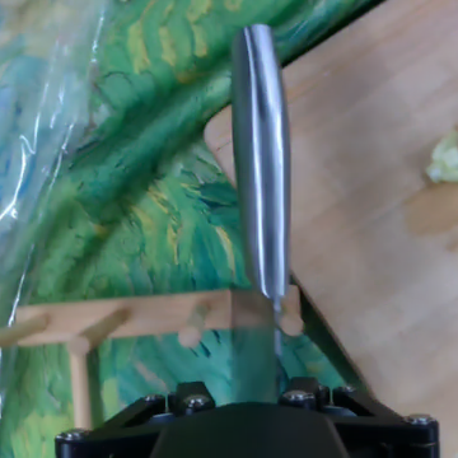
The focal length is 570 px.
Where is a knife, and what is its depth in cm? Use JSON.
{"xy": [260, 101], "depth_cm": 24.2}
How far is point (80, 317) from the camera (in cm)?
32.5
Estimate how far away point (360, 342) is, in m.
0.324
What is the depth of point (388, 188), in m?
0.321
